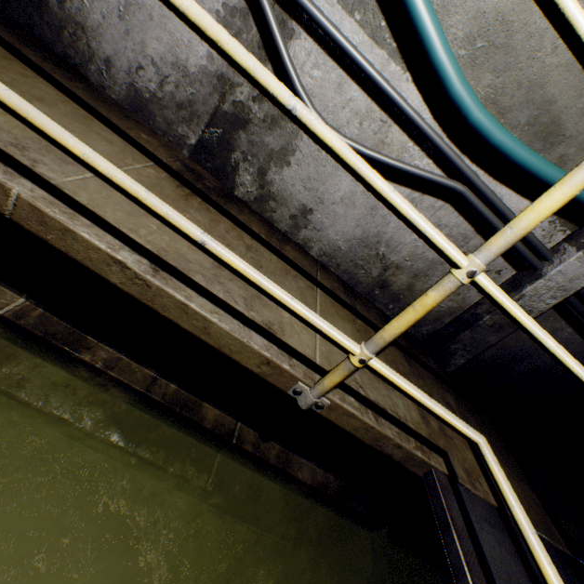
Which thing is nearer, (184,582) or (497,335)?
(184,582)

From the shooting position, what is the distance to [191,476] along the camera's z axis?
153 centimetres

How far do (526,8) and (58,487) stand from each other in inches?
130

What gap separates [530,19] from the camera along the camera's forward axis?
1.61m

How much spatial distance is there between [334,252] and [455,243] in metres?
0.93

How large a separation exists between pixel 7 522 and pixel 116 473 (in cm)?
39

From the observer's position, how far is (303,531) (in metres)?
1.71

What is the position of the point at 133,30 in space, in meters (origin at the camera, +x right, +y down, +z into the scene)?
(-0.98, -1.62, 1.84)

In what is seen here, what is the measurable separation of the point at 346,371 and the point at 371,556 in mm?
1574

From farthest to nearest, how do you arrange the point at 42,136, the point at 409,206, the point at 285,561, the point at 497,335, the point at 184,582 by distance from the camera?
the point at 497,335
the point at 285,561
the point at 184,582
the point at 42,136
the point at 409,206

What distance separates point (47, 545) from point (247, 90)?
2500 mm

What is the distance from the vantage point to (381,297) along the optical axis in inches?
101

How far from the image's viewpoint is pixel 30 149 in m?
1.12

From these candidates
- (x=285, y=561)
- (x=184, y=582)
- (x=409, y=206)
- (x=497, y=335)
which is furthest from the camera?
(x=497, y=335)

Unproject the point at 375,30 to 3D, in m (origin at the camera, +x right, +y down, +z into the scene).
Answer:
(0.49, -1.53, 1.72)

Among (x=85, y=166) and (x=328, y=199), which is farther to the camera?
(x=328, y=199)

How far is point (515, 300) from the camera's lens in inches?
88.0

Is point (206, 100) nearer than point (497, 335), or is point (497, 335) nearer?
point (206, 100)

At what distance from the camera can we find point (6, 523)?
1.13 metres

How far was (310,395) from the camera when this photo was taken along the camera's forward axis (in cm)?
121

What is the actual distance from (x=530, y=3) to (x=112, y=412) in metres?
3.07

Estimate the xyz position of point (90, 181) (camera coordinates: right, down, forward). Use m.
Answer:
(-0.82, -0.45, 1.22)

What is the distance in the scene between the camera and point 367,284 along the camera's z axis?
2.52 metres
